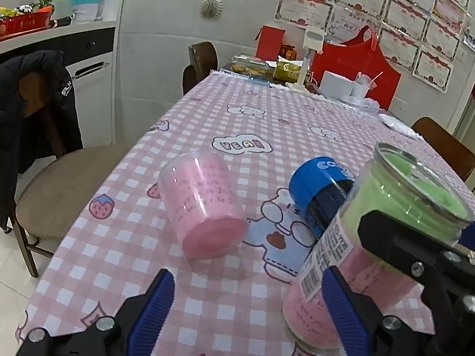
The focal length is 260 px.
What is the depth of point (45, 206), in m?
0.573
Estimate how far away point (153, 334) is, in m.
0.082
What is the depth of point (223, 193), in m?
0.194
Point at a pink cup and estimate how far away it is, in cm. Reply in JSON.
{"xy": [204, 209], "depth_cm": 18.1}
